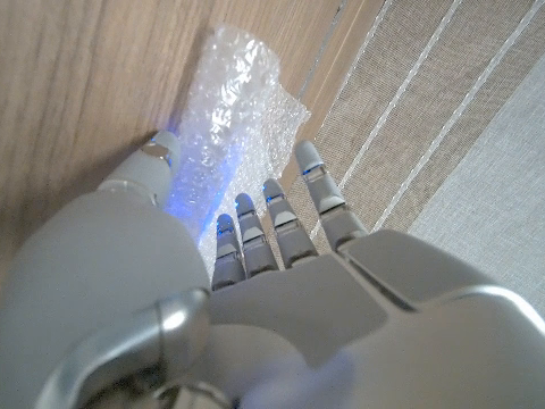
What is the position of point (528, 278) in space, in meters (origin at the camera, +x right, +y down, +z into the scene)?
(0.474, 0.130, 0.550)

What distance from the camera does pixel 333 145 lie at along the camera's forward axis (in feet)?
1.98

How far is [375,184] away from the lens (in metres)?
0.59

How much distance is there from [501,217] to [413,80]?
29.3cm

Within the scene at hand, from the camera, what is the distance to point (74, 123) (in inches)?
3.23

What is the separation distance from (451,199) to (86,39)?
25.22 inches

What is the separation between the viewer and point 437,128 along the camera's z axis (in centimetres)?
55.7

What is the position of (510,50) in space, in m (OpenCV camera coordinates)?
(0.410, -0.248, 0.518)

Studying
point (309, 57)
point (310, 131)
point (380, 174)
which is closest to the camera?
point (309, 57)

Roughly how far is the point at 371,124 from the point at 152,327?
61.1cm

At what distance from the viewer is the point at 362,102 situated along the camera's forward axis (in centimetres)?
57.9

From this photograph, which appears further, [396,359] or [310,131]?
[310,131]

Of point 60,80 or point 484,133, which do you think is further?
point 484,133

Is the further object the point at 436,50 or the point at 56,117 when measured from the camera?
the point at 436,50

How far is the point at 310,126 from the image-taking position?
0.48 m

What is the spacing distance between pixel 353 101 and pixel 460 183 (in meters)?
0.26

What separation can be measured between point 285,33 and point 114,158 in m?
0.17

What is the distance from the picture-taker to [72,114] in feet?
0.26

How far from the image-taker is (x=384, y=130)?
57.8 centimetres

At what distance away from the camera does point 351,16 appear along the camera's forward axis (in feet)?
1.22

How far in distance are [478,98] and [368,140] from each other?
18.9cm

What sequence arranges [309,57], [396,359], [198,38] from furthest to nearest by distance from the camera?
[309,57] → [198,38] → [396,359]

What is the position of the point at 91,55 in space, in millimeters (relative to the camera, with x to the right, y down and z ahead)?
(-61, -46, 78)
